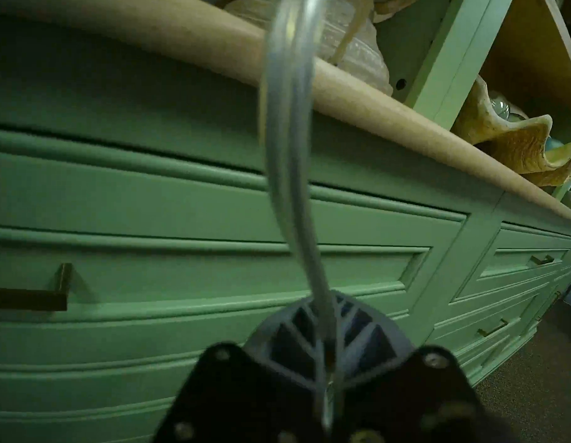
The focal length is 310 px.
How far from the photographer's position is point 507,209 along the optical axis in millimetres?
333

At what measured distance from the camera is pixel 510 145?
58.6 centimetres

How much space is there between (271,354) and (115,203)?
0.303 ft

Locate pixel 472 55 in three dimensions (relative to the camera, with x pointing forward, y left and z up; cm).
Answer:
(35.3, -25.0, 22.8)

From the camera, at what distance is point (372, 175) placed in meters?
0.19

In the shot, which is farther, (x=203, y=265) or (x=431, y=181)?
(x=431, y=181)

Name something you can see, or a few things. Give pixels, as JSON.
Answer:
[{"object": "cord", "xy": [291, 119]}]

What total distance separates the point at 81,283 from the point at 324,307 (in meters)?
0.12

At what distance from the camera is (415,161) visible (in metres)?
0.20

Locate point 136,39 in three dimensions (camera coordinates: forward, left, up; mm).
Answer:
(85, 45, 53)

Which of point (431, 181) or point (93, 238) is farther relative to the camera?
point (431, 181)

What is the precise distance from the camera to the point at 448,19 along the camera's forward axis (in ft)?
1.04

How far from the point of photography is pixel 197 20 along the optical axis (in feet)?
0.28

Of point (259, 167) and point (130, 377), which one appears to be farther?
point (130, 377)

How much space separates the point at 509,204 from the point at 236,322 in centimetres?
34.0

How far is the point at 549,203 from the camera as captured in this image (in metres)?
0.34

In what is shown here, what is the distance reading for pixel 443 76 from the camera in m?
0.35

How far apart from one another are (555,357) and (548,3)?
1965 millimetres
